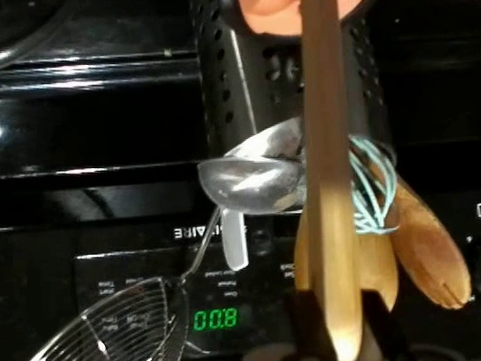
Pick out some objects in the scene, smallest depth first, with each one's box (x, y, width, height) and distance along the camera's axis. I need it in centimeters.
- metal ladle: [198, 116, 107, 155], 34.1 cm
- light blue whisk: [350, 135, 49, 100], 36.3 cm
- wooden spoon: [294, 213, 105, 97], 38.1 cm
- wooden spoon: [391, 181, 81, 128], 42.6 cm

